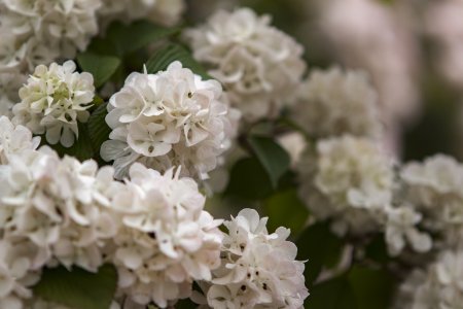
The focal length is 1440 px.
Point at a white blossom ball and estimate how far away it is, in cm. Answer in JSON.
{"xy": [169, 123], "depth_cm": 75.8}
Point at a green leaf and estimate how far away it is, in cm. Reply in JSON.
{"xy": [137, 35], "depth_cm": 93.3}
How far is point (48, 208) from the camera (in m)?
0.678
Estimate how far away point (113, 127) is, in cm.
76.2
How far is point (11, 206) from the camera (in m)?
0.686
